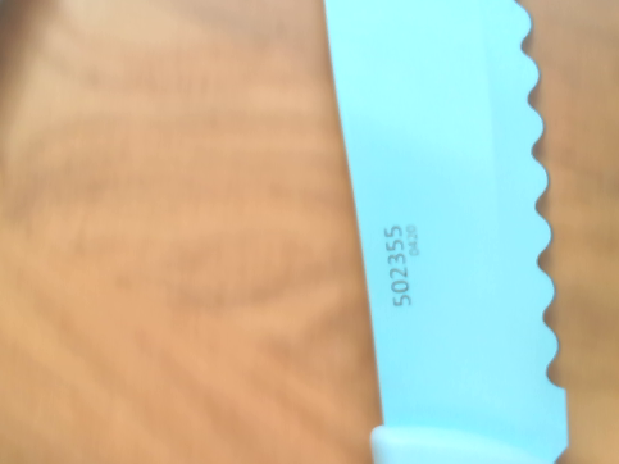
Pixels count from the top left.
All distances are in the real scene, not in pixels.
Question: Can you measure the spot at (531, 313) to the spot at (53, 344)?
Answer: approximately 0.089m

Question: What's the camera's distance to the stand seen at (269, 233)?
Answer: can't see any stand

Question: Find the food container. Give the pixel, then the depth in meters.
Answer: food container not found

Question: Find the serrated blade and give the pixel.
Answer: (438, 159)

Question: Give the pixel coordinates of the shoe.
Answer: no shoe in view

